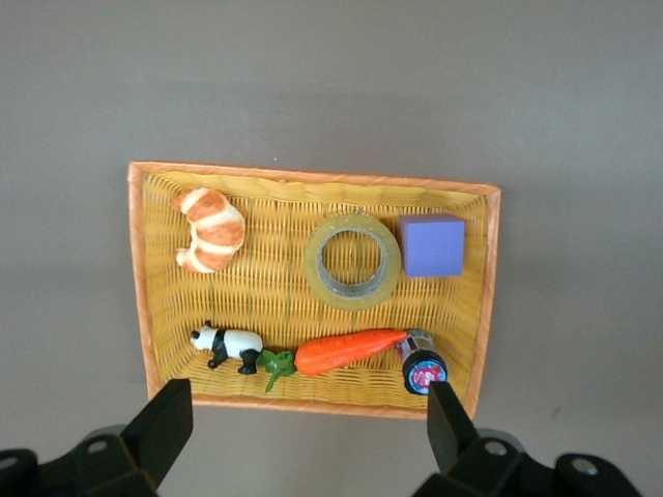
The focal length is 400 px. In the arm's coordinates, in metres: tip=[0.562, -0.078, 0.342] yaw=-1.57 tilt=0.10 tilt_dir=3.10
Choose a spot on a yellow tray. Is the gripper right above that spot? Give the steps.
Yellow tray: pixel (138, 260)
Where the gripper would land: (327, 252)
Error right in the picture ≈ -0.206 m
Error up in the picture ≈ 0.005 m
Picture right, in the arm's axes = (cos(yaw), sin(yaw)) = (cos(-1.57), sin(-1.57)) = (0.001, -1.000)
Picture up, in the arm's axes = (-sin(yaw), cos(yaw)) = (1.000, 0.001)
Move = error right × picture right + error up × picture up = -0.206 × (0.001, -1.000) + 0.005 × (1.000, 0.001) = (0.005, 0.206) m
New position = tip + move = (0.562, -0.078) + (0.005, 0.206) = (0.567, 0.128) m
Length of the move = √(0.005² + 0.206²) = 0.206 m
Lined up (within 0.02 m)? 0.206 ≥ 0.02, so no
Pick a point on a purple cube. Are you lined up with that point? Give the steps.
Purple cube: pixel (431, 246)
Where the gripper would land: (327, 252)
Error right in the picture ≈ 0.113 m
Error up in the picture ≈ 0.016 m
Picture right, in the arm's axes = (cos(yaw), sin(yaw)) = (cos(-1.57), sin(-1.57)) = (0.001, -1.000)
Picture up, in the arm's axes = (-sin(yaw), cos(yaw)) = (1.000, 0.001)
Move = error right × picture right + error up × picture up = 0.113 × (0.001, -1.000) + 0.016 × (1.000, 0.001) = (0.016, -0.113) m
New position = tip + move = (0.562, -0.078) + (0.016, -0.113) = (0.578, -0.191) m
Length of the move = √(0.016² + (-0.113)²) = 0.114 m
Lined up (within 0.02 m)? 0.114 ≥ 0.02, so no
